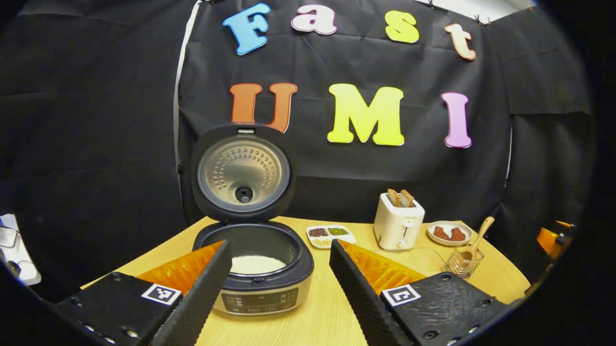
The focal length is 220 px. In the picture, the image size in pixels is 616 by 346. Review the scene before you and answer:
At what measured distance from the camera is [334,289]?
0.418 m

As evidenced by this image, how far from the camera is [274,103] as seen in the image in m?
0.863

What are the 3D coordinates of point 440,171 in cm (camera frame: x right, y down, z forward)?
(60.2, 0.6, 81.8)

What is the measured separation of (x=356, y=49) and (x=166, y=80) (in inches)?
35.79

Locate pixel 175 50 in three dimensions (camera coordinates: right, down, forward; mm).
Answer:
(-650, -678, 716)

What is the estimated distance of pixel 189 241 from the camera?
537mm

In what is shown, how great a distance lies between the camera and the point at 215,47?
2.661ft

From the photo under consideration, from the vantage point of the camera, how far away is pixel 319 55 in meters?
0.808

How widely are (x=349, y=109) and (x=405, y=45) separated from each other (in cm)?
49.1

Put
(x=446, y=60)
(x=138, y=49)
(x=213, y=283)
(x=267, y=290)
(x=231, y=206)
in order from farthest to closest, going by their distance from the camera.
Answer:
1. (x=446, y=60)
2. (x=138, y=49)
3. (x=231, y=206)
4. (x=267, y=290)
5. (x=213, y=283)

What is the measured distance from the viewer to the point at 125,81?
535mm

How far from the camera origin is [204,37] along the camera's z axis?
0.787 metres

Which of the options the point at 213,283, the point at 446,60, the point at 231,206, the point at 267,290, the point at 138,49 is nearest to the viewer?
the point at 213,283

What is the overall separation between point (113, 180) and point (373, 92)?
1.186 m

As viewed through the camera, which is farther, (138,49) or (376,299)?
(138,49)

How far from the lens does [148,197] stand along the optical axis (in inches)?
29.48

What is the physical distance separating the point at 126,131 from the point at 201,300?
2.966 feet

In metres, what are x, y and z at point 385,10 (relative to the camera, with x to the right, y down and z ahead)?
(0.438, -0.930, 0.716)

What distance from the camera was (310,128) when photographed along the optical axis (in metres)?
0.876

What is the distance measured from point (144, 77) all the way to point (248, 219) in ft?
2.740

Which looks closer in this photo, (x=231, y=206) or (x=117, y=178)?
(x=231, y=206)

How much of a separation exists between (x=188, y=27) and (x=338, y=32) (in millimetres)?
813

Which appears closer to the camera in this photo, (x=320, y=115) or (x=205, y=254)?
(x=205, y=254)
